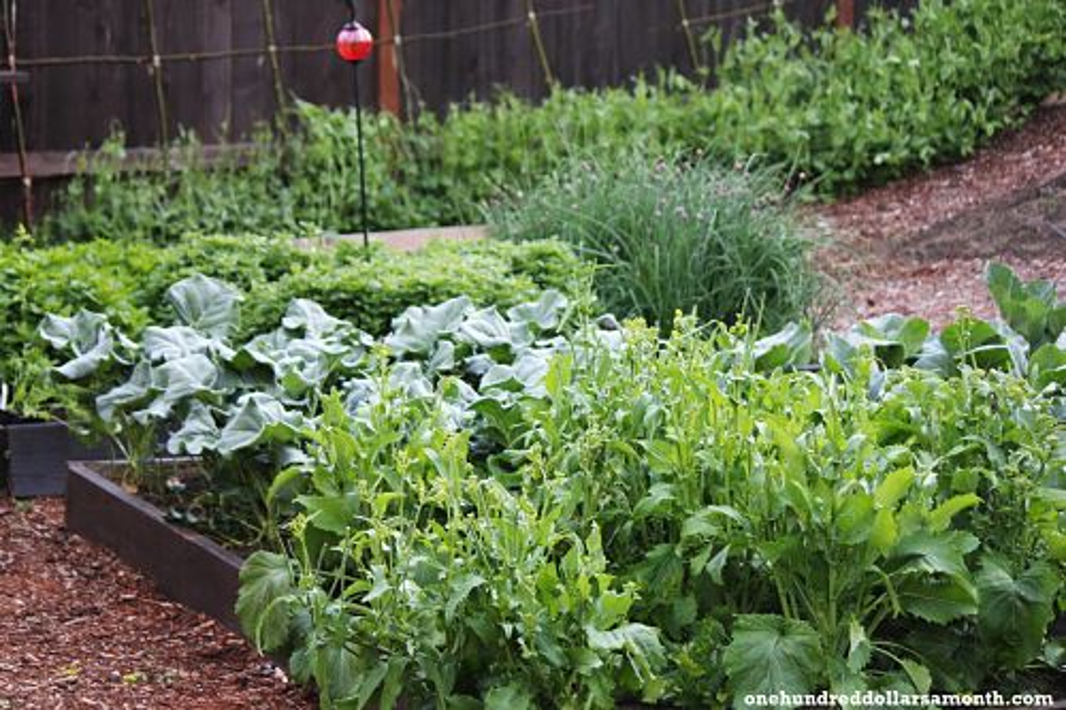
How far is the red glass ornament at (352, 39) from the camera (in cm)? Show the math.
Endpoints: (354, 21), (354, 62)
Physical span ≈ 14.8 cm
Span in the image = 62 - 21 = 41 px
Focal length ≈ 1880 px
Distance from the camera = focal length · physical span / span in the image = 1880 · 14.8 / 41 = 678.6 cm
